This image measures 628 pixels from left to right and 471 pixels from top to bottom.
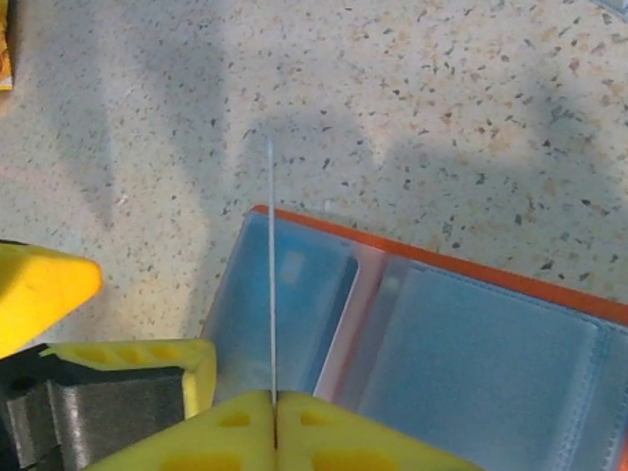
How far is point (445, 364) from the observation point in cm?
14.9

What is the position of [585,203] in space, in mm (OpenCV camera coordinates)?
(72, -9, 149)

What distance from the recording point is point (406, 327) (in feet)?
0.514

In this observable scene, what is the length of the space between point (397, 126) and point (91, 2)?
281 millimetres

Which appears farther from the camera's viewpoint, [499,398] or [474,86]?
[474,86]

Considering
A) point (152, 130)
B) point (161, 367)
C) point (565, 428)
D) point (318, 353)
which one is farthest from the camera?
point (152, 130)

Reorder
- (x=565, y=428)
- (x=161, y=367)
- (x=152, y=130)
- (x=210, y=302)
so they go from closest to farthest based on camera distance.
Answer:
(x=565, y=428) < (x=161, y=367) < (x=210, y=302) < (x=152, y=130)

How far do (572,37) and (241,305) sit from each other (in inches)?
5.36

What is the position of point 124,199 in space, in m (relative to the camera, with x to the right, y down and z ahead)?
(-0.100, -0.019, 0.277)

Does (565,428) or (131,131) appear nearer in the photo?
(565,428)

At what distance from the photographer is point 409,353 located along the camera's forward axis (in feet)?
0.507

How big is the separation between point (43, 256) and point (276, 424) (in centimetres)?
19.2

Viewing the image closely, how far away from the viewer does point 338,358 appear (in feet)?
0.548

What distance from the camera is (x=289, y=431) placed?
0.250 ft

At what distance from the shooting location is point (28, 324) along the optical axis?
0.232 meters

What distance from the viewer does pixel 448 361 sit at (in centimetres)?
14.8

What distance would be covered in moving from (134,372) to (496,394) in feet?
0.307

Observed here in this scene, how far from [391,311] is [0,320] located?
170 millimetres

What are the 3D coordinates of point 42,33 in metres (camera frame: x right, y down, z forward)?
(-0.213, -0.159, 0.401)

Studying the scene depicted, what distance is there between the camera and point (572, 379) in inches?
5.15

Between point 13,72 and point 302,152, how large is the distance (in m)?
0.334

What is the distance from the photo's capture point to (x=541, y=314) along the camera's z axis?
0.138m

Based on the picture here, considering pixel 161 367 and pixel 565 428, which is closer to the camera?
pixel 565 428
